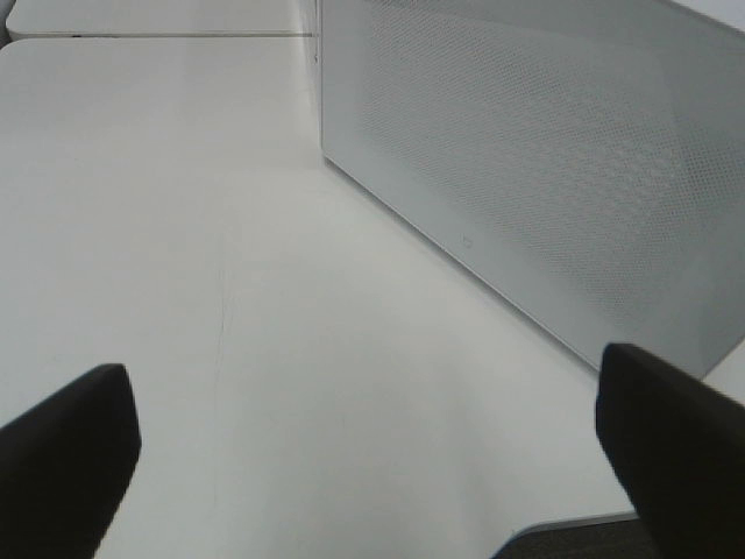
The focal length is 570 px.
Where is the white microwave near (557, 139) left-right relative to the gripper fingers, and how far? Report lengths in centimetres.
Should be 10.9 cm right.
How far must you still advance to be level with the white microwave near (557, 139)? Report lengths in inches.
Close to 8.9 in.
